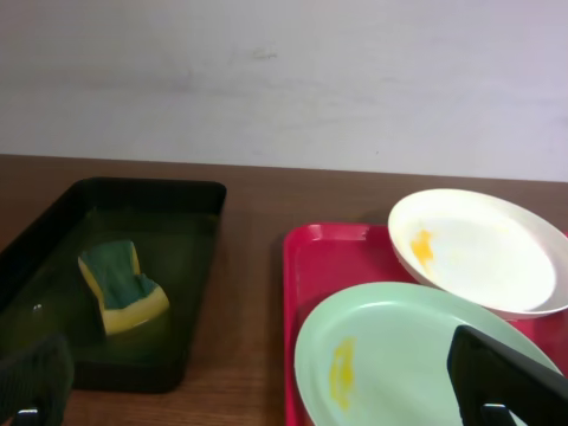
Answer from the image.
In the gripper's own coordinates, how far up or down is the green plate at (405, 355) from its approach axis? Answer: The TCP, moving up or down in the gripper's own frame to center on the green plate at (405, 355), needs to go 16.1 cm down.
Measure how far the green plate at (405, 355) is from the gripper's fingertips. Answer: The straight-line distance between the gripper tips and the green plate at (405, 355) is 24.8 cm.
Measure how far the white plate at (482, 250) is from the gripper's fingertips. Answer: The straight-line distance between the gripper tips and the white plate at (482, 250) is 39.9 cm.
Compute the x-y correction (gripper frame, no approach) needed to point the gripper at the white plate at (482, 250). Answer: The alignment correction needed for the white plate at (482, 250) in the gripper frame is 23.7 cm to the right and 14.5 cm down.
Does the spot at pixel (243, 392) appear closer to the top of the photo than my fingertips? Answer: No.
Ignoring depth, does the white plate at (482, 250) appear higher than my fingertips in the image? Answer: Yes.
